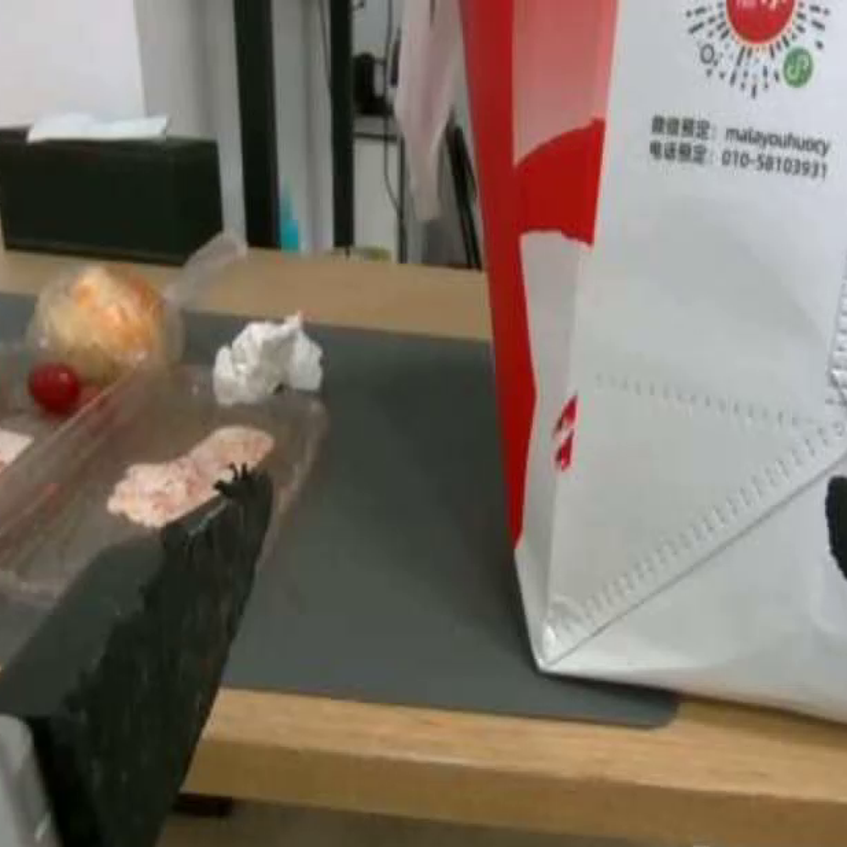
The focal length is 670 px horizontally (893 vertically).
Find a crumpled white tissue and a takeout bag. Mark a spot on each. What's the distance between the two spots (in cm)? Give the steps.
Crumpled white tissue: at (269, 360), depth ≈ 47.5 cm
Takeout bag: at (798, 343), depth ≈ 22.9 cm
Difference across the image ≈ 26.8 cm
Depth difference = 47.5 - 22.9 = 24.6 cm
Straight-line distance = sqrt(difference across the image^2 + depth difference^2) = sqrt(26.8^2 + 24.6^2) = 36.4 cm
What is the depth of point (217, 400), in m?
0.455
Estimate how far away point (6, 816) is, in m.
0.064
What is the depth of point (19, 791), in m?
0.068
